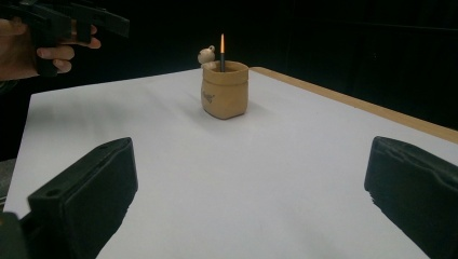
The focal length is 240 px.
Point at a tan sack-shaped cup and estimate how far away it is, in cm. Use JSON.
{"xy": [225, 84], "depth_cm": 35.4}
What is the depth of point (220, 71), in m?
0.398
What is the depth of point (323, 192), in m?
0.239
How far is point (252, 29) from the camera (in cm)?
120.8
